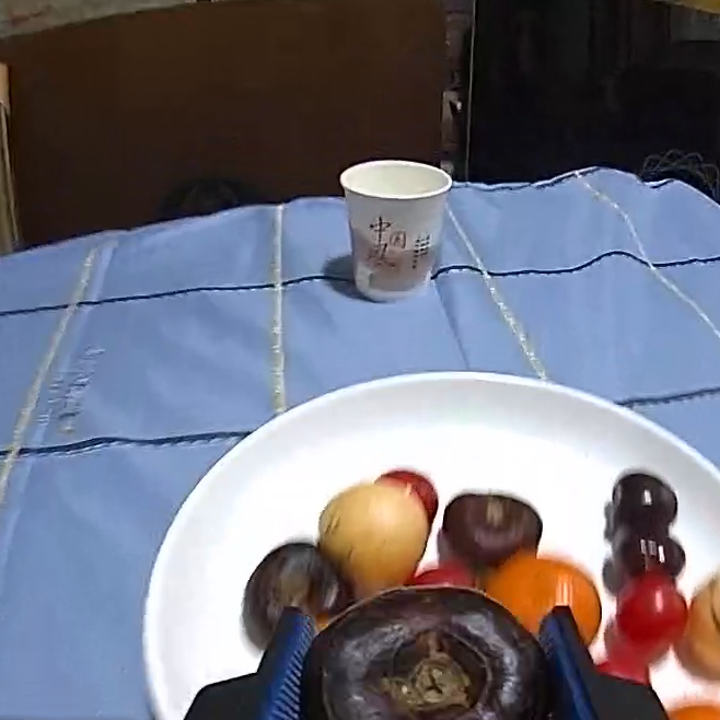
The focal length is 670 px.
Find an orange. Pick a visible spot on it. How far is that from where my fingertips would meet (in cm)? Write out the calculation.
Where the fingertips would meet: pixel (422, 636), depth ≈ 13.1 cm
Orange: pixel (527, 587), depth ≈ 23.0 cm
Ahead = object depth − fingertip depth = 23.0 − 13.1 = 9.9 cm
Right of the fingertips ≈ 3.7 cm
Down from the fingertips ≈ 0.9 cm
Distance = √(ahead² + right² + down²) = √(9.9² + 3.7² + 0.9²) = 10.6 cm
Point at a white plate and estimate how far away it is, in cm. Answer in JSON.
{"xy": [557, 448], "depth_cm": 32.5}
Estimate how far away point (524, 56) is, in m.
1.066
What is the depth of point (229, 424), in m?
0.353
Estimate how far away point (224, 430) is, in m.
0.350
